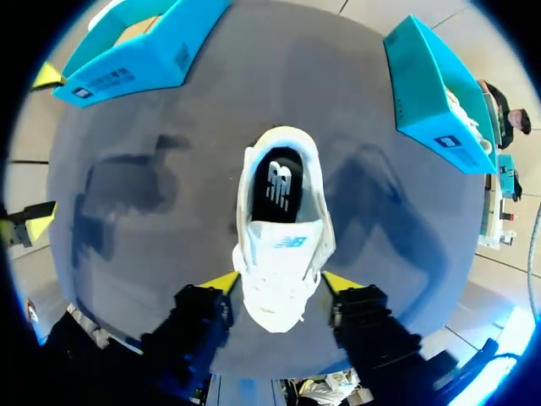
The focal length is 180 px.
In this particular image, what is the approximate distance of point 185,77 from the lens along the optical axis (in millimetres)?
215

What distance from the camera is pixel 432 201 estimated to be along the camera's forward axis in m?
0.31

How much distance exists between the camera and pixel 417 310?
35.1 cm

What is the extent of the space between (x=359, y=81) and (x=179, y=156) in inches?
13.84

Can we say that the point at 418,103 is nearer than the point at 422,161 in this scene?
Yes

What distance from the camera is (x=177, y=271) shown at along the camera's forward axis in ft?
0.82

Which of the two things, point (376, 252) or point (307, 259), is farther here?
point (376, 252)

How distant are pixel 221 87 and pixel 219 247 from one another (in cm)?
25.8

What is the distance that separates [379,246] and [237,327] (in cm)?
31.0

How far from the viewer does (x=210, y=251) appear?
0.840ft

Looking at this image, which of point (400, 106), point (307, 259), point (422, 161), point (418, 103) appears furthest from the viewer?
point (422, 161)

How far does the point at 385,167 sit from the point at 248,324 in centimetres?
38.7

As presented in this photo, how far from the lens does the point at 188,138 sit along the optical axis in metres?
0.23

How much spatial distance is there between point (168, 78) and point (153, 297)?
396 millimetres

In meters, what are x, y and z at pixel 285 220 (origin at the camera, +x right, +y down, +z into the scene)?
(0.004, 0.015, 0.221)

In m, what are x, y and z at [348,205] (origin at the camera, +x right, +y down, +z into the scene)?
(0.109, -0.004, 0.279)

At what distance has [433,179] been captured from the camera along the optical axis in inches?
12.03

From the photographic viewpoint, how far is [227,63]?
224mm

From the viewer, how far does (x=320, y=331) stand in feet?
0.99

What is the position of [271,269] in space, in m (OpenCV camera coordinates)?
(-0.010, 0.060, 0.168)

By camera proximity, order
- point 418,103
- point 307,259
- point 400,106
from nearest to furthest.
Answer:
point 307,259
point 418,103
point 400,106

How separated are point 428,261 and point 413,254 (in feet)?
0.29

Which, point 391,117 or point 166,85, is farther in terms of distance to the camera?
point 391,117
